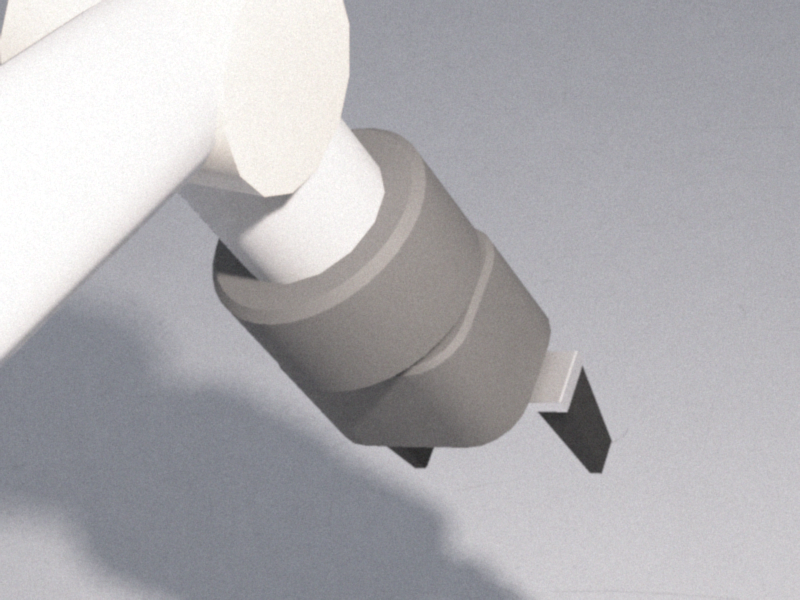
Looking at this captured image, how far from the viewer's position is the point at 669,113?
1307mm

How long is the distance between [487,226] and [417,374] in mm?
678

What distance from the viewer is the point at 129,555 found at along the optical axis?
3.107 ft

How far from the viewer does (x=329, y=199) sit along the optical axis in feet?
1.624

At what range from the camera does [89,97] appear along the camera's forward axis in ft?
1.268

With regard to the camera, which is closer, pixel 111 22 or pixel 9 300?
pixel 9 300

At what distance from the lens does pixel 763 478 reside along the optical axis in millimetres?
950

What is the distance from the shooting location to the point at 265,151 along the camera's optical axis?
18.11 inches

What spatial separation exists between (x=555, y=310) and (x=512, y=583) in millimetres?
250

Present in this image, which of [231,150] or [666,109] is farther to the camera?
[666,109]

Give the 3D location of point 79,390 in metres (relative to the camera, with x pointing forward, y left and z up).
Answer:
(1.081, 0.198, -0.056)

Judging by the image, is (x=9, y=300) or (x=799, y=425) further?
(x=799, y=425)

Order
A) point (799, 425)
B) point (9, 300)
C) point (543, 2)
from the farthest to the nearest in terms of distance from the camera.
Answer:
1. point (543, 2)
2. point (799, 425)
3. point (9, 300)

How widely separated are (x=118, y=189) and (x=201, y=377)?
704mm

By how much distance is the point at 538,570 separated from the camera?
90.7 centimetres

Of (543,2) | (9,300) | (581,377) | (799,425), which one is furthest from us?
(543,2)

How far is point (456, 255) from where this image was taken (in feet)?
1.709

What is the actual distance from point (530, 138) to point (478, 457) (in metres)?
0.375

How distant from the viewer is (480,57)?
1.417 metres

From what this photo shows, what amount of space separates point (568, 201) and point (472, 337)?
0.698 m

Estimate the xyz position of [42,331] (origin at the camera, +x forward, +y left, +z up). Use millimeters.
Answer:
(1140, 233, -21)

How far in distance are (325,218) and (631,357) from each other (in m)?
0.584

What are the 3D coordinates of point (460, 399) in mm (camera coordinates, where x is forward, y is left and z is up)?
(535, -19, -30)
